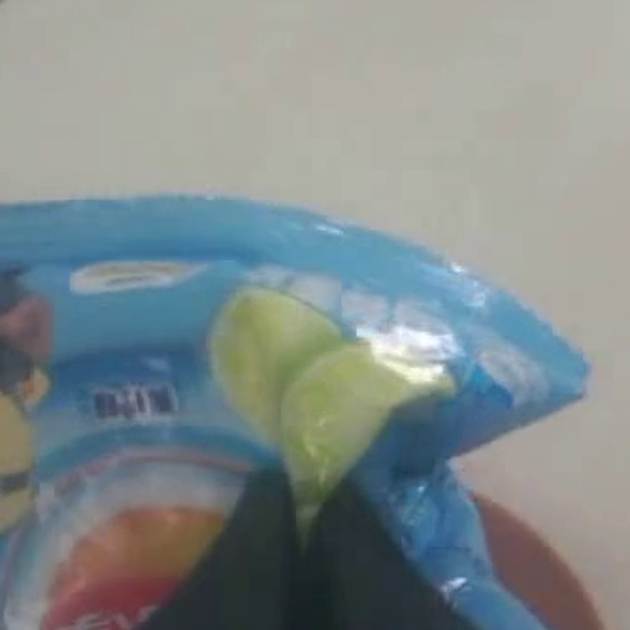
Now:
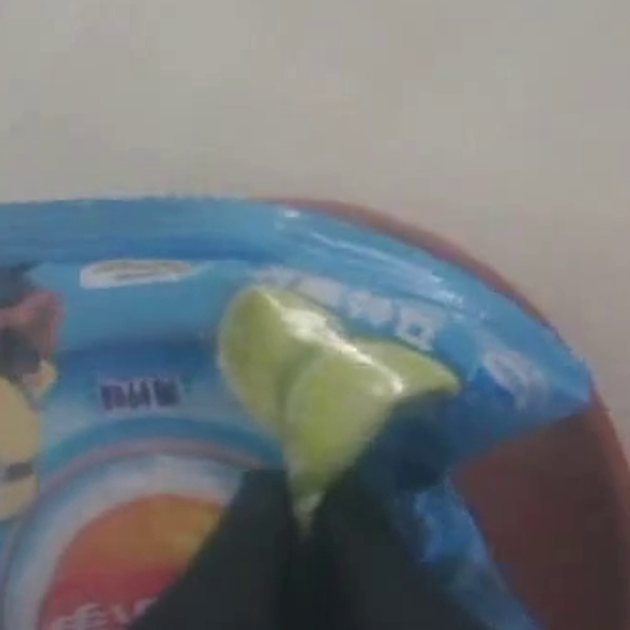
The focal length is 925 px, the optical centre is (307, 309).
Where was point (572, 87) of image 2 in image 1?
[617, 446]
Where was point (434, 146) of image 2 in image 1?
[527, 460]
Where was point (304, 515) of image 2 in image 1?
on the gripper
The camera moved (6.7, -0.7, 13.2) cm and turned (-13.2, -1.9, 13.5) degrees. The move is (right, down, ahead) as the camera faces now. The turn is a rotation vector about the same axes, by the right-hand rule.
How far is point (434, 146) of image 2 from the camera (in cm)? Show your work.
In image 1: (527, 460)
Lens distortion: small
Corrected for the turn = (527, 460) rotated by (13.2, 1.9, -13.5) degrees = (563, 188)
Shift in x = 563 - 434 = 129 px
Pixels from centre = 563 - 307 = 256 px
Depth = (focal length * move right - pixels from centre * move ahead) / shift = (925 * 6.7 - 256 * 13.2) / 129 = (6197.5 - 3379.2) / 129 = 2818.3 / 129 = 21.8 cm
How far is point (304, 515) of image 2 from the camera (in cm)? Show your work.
In image 1: it moves with the camera, so can't triangulate
Depth ≈ 10.5 cm
